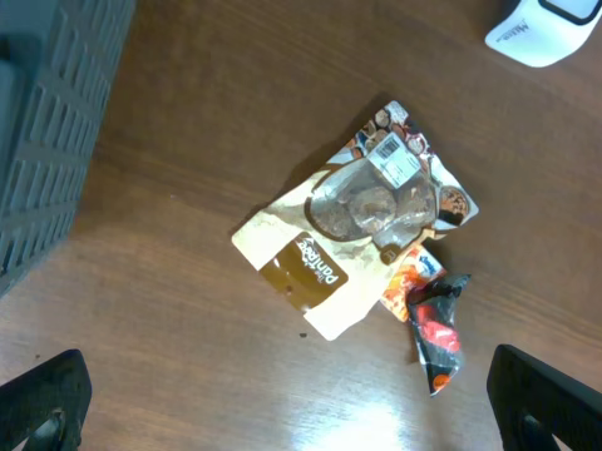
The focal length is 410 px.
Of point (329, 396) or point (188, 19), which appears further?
point (329, 396)

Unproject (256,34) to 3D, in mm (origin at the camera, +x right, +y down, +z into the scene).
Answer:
(-46, -196, 415)

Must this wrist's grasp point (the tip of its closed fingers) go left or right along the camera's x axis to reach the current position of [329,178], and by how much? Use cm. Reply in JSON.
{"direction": "right", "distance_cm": 3.2}

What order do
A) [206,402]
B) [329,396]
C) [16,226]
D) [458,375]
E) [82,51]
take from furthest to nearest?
[458,375] > [329,396] > [206,402] > [82,51] > [16,226]

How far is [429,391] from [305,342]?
0.508 ft

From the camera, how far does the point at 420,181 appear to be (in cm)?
43.5

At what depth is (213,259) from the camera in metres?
0.42

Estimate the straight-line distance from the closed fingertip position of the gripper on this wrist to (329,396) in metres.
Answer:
0.41

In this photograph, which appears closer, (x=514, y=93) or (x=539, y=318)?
(x=514, y=93)

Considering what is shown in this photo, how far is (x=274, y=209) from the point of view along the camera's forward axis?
0.43m

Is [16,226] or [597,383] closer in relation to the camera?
[16,226]

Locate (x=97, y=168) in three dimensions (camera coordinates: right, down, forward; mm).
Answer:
(-199, -56, 392)

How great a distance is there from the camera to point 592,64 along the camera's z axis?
1.657ft

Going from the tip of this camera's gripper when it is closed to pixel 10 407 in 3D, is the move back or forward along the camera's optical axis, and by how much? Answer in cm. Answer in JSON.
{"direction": "back", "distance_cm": 2.7}

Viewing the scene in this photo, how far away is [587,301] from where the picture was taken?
535mm

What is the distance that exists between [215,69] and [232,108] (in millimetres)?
42

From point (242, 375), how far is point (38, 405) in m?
0.39

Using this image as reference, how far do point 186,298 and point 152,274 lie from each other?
0.04 meters

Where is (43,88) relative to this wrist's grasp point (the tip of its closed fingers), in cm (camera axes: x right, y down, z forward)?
(-11.3, -9.6, 8.5)

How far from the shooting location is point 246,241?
16.64 inches

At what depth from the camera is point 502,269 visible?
1.647 feet

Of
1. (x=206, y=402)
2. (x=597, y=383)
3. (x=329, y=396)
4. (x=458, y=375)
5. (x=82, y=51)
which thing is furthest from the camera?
(x=597, y=383)

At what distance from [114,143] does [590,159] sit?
0.56 metres

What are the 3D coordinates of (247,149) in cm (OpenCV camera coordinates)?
(-5.6, -7.9, 42.2)

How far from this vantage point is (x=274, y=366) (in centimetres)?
44.8

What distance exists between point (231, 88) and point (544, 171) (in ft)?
1.28

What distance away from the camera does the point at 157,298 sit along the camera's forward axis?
0.41 metres
